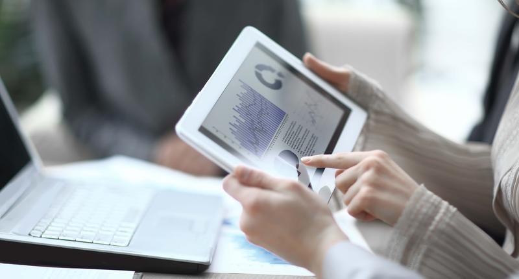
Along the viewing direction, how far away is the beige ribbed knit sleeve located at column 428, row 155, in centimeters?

It's roughly 101.1 centimeters from the lens.

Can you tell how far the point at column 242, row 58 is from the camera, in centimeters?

I'd say 89.9 centimeters.

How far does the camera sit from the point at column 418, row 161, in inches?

The camera is 39.8 inches from the point at column 418, row 161.

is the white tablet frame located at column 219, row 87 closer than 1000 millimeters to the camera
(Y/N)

Y

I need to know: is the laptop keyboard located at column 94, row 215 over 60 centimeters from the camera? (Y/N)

Y

